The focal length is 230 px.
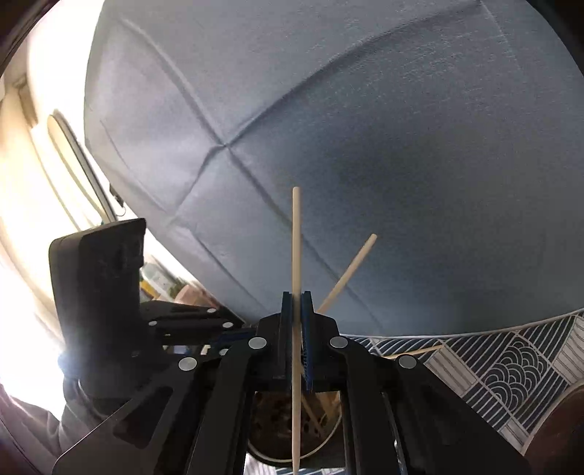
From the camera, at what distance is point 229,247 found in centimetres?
28.7

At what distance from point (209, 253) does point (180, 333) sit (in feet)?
0.692

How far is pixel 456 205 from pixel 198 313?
7.75 inches

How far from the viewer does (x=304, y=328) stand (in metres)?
0.091

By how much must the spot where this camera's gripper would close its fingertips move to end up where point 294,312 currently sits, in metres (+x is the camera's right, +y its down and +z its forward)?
(0.001, -0.001, -0.018)

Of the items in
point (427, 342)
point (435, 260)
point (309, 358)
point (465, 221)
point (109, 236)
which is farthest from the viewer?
point (427, 342)

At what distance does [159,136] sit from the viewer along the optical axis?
191mm

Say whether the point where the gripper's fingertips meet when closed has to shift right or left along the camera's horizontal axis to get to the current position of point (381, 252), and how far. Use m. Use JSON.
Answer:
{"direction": "right", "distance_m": 0.073}

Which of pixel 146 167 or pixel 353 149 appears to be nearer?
pixel 353 149

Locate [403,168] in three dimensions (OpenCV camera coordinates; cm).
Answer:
(6.7, -4.4, 11.7)

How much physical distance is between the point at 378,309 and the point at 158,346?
0.737ft

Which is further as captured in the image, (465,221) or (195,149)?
(195,149)

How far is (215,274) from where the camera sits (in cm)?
39.7

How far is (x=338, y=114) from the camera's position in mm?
111

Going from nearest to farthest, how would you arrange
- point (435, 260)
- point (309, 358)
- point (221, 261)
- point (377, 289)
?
point (309, 358) < point (435, 260) < point (377, 289) < point (221, 261)

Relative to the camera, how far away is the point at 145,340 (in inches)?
4.68

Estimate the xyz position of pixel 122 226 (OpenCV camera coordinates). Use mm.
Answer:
(-104, -10, 110)

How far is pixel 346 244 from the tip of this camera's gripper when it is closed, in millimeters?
80

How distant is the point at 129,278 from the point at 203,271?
305mm

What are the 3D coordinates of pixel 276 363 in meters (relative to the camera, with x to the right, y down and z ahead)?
(-0.005, 0.043, 0.072)

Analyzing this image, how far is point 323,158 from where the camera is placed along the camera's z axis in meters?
0.137

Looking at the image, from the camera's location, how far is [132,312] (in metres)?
0.122

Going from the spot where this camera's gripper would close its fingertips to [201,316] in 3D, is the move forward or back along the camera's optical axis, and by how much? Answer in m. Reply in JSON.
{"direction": "forward", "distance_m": 0.024}

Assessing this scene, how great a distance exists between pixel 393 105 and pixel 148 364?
0.631 ft

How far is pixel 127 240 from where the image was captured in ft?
0.383

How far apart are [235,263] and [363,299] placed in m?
0.180

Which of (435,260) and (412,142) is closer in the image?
(412,142)
